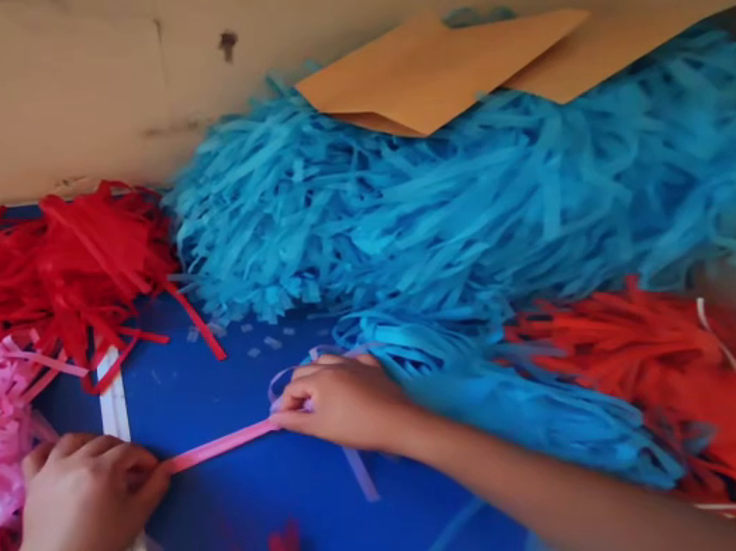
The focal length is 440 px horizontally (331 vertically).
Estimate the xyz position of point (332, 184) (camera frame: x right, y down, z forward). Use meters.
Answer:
(-0.034, -0.112, 0.420)

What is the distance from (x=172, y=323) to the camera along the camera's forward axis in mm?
424

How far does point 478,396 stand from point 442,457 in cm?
12.1

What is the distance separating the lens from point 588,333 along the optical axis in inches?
19.55

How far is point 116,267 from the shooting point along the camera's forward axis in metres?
0.398

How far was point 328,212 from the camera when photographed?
430mm

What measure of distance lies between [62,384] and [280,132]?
0.371m

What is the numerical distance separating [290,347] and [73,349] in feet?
0.701

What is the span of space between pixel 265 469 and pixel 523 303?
0.320 meters

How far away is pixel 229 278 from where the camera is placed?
17.28 inches

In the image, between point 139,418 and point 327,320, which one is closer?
point 139,418

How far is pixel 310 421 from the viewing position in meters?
0.344

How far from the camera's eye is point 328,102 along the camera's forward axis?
41.4 cm

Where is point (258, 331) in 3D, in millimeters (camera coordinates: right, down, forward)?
(-108, 74, 436)

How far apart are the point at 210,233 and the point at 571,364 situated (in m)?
0.378

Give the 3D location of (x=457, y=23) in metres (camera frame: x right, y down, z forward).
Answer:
(0.085, -0.347, 0.513)

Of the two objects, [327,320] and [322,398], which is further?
[327,320]

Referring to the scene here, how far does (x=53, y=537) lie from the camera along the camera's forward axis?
23.2cm

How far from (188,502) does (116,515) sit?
2.63 inches

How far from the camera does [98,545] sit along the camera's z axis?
0.239 m
